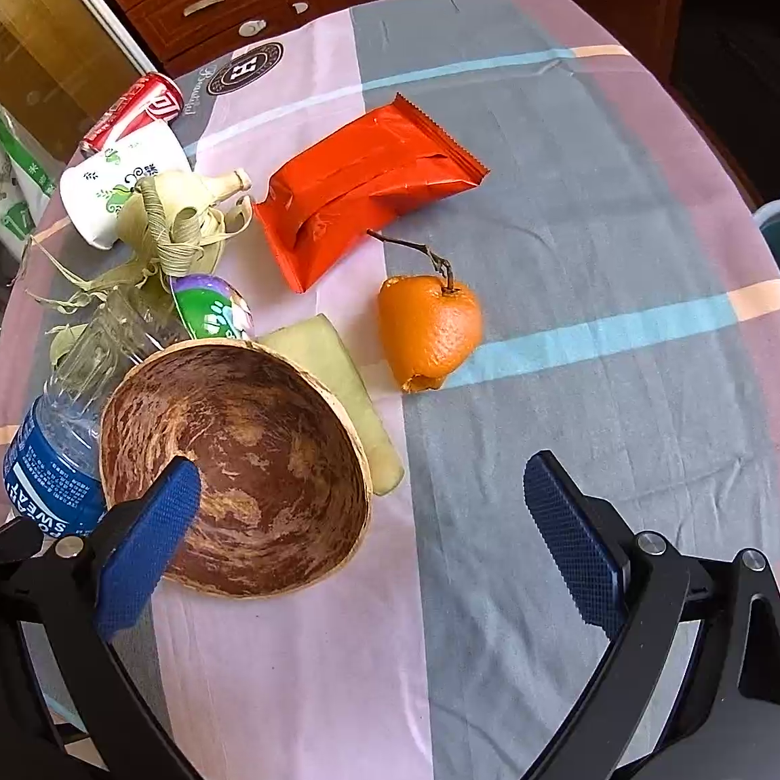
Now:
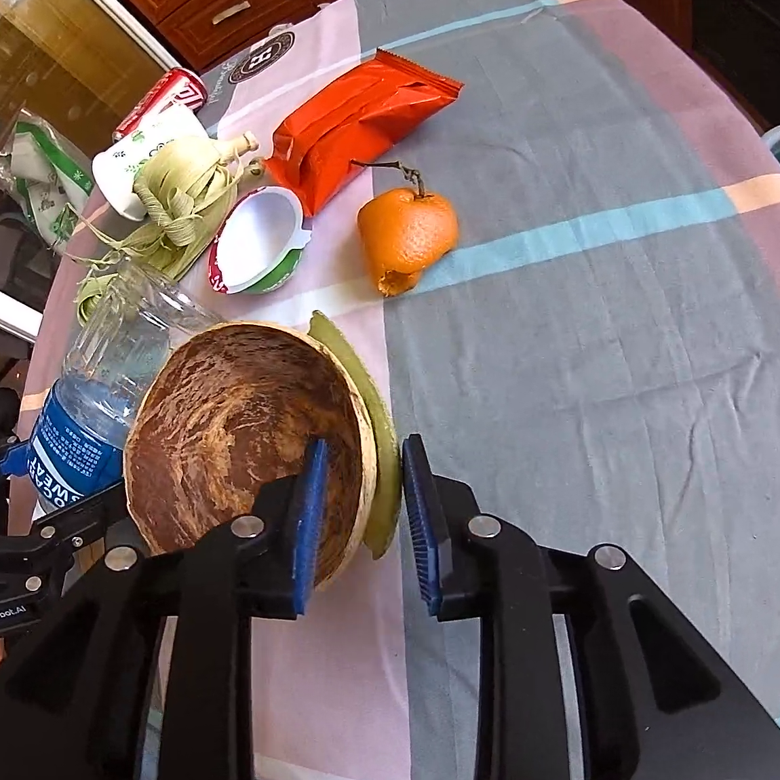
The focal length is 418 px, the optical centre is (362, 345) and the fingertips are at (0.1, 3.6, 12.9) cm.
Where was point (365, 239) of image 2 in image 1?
[387, 330]
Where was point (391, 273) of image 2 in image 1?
[419, 376]
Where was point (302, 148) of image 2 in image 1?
[304, 209]
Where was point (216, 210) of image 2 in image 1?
[205, 258]
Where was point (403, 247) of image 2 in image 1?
[434, 351]
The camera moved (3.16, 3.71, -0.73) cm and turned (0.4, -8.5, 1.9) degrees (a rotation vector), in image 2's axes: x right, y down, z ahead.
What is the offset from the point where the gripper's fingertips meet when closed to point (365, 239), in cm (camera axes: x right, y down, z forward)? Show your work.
In image 1: (387, 330)
Lens distortion: small
Without the rotation = (387, 330) rotated by (-0.4, 8.5, -1.9) degrees = (450, 331)
Parallax in y = 331 − 239 = 92 px
Pixels from centre = 331 − 345 = -14 px
Depth = (focal length × move down − pixels from centre × move ahead) / parallax = (418 × 3.71 − (-14) × (-0.73)) / 92 = (1550.78 − 10.22) / 92 = 1540.56 / 92 = 16.7 cm
Right of the camera = (x − centre x) × depth / focal length = (365 − 362) × 16.7 / 418 = 0.1 cm
Down from the camera = (y − centre y) × depth / focal length = (239 − 345) × 16.7 / 418 = -4.2 cm
From the fingertips = (right, down, depth) − fingertips = (0.1, -4.2, 16.7) − (0.1, 3.6, 12.9) = (0.0, -7.8, 3.8) cm
Between the fingers? no
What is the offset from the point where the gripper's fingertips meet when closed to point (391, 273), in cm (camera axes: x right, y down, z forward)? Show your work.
In image 1: (419, 376)
Lens distortion: small
Without the rotation = (419, 376) rotated by (-0.4, 8.5, -1.9) degrees = (485, 377)
Parallax in y = 377 − 273 = 104 px
Pixels from centre = 377 − 345 = 32 px
Depth = (focal length × move down − pixels from centre × move ahead) / parallax = (418 × 3.71 − 32 × (-0.73)) / 104 = (1550.78 − (-23.36)) / 104 = 1574.14 / 104 = 15.1 cm
Right of the camera = (x − centre x) × depth / focal length = (391 − 362) × 15.1 / 418 = 1.0 cm
Down from the camera = (y − centre y) × depth / focal length = (273 − 345) × 15.1 / 418 = -2.6 cm
From the fingertips = (right, down, depth) − fingertips = (1.0, -2.6, 15.1) − (0.1, 3.6, 12.9) = (0.9, -6.2, 2.2) cm
Between the fingers? no
